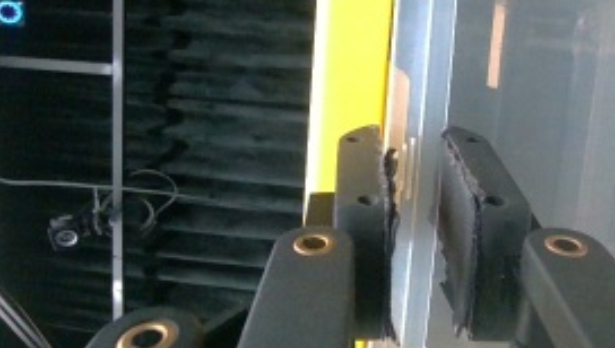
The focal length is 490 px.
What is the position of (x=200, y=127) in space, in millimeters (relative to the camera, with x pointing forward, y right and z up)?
(2082, -436, 195)

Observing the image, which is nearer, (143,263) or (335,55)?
(335,55)

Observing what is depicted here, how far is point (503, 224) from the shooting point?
0.265ft

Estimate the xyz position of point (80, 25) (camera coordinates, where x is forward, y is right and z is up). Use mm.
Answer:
(2072, -918, 607)

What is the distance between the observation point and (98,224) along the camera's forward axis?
2.105 metres

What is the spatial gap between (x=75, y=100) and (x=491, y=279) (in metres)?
2.315

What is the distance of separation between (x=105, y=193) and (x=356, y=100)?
2201 mm

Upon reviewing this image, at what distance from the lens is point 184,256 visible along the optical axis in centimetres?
218.2

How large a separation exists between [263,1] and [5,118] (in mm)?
1220

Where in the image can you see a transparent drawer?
(611, 91)

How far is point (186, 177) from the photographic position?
6.955ft

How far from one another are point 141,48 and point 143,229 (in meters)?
0.746

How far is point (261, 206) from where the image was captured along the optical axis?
2.098 m

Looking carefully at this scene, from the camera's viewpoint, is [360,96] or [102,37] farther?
[102,37]

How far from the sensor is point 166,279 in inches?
87.37

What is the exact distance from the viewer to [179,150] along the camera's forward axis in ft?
6.922

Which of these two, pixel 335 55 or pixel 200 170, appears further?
pixel 200 170

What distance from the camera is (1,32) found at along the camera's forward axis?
213.3 cm
